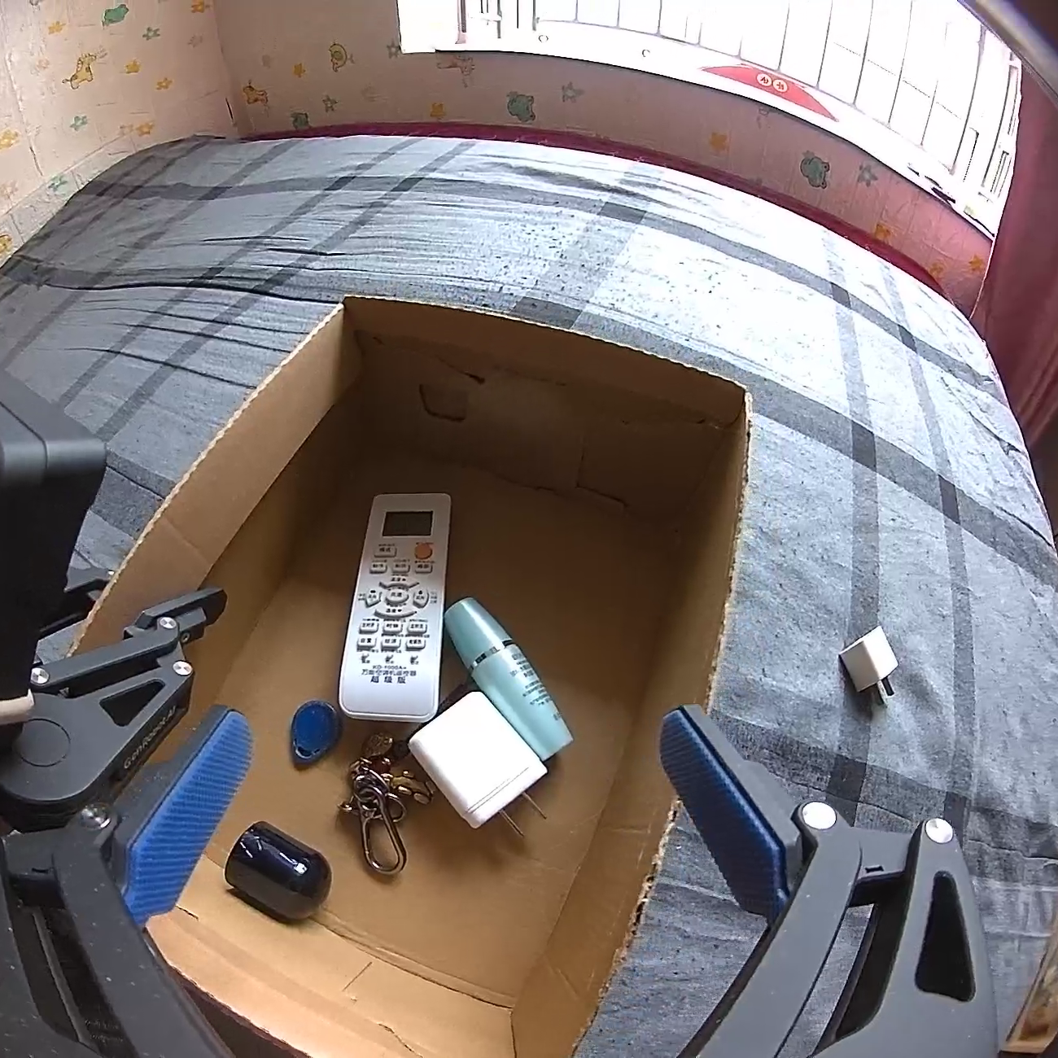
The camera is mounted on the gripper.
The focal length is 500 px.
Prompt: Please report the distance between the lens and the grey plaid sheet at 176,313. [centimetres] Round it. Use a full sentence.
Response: The grey plaid sheet at 176,313 is at a depth of 45 centimetres.

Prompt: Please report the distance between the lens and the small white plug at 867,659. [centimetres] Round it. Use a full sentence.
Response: The small white plug at 867,659 is at a depth of 22 centimetres.

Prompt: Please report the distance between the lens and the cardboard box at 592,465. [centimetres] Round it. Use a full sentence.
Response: The cardboard box at 592,465 is at a depth of 28 centimetres.

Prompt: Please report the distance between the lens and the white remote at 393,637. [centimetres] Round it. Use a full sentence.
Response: The white remote at 393,637 is at a depth of 24 centimetres.

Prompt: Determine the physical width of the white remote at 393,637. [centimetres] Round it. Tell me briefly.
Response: In reality, the white remote at 393,637 is 5 centimetres wide.

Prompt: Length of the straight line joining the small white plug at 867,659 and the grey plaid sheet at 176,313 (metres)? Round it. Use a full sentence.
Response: In the real scene, the small white plug at 867,659 and the grey plaid sheet at 176,313 are separated by 0.70 metres, point to point.

